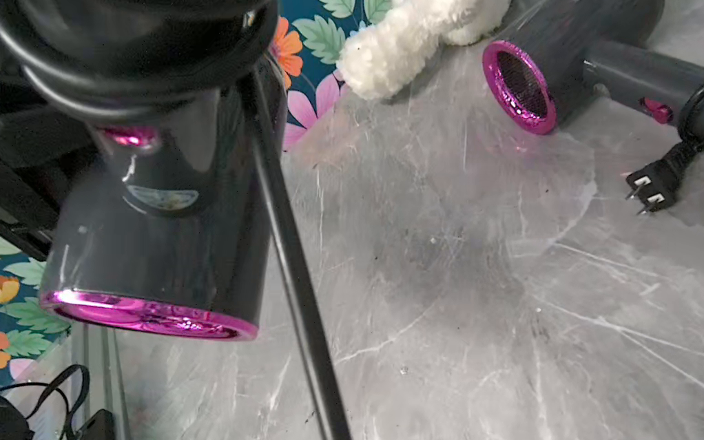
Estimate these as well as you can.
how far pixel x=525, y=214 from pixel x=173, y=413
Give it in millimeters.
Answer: About 336 millimeters apart.
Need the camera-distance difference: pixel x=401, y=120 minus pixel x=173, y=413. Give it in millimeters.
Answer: It's 87 millimeters farther away.
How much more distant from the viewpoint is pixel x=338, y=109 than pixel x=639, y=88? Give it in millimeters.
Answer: Pixel x=338, y=109 is 301 millimeters farther back.
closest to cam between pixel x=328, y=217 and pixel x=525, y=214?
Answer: The closer one is pixel x=525, y=214.
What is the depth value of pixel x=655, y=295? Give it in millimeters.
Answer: Its depth is about 241 millimeters.
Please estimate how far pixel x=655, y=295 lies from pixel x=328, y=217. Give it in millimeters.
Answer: I'd say 287 millimeters.
